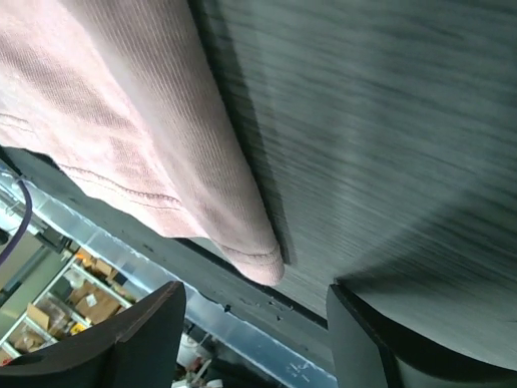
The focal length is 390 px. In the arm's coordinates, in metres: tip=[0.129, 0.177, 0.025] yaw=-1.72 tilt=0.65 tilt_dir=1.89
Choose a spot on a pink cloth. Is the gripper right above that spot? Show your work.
Pink cloth: pixel (102, 85)
Going straight down, the gripper lands at: (264, 273)
Error right in the image ~ -0.059 m
Error up in the image ~ 0.059 m
Image right, in the arm's axes = (cos(yaw), sin(yaw)) = (cos(-1.72), sin(-1.72)) = (-0.149, -0.989)
Image up, in the arm's axes = (-sin(yaw), cos(yaw)) = (0.989, -0.149)
Move = error right * image right + error up * image up = -0.059 * (-0.149, -0.989) + 0.059 * (0.989, -0.149) = (0.067, 0.050) m
New position = tip + move = (0.129, 0.177) + (0.067, 0.050) = (0.196, 0.227) m
Distance to move = sqrt(0.067**2 + 0.050**2) = 0.084 m
Lined up (within 0.02 m)? 0.084 >= 0.02, so no
